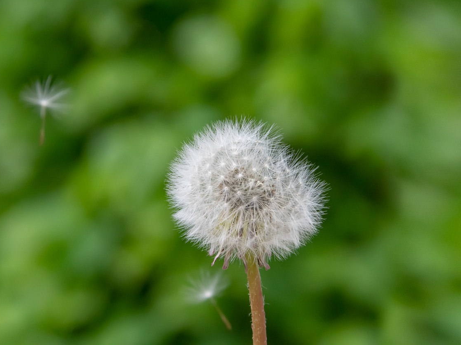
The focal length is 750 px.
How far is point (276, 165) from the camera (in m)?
0.178
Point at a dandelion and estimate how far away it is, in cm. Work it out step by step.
Location: (246, 199)
Endpoints: (216, 124), (265, 343)
Apparent size = √((265 − 216)² + (343 − 124)²) = 224 px
Real size ≈ 5.5 cm
Distance from the camera = focal length × real size / apparent size = 750 × 5.5 / 224 = 18.4 cm
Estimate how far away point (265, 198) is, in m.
0.179
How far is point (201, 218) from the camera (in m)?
0.184
